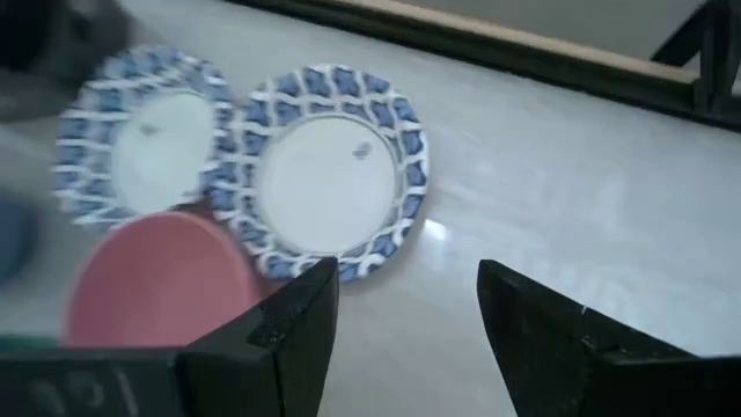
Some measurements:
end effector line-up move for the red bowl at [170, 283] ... 7.5 in left / 4.7 in down
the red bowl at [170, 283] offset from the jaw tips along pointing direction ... 7.4 in
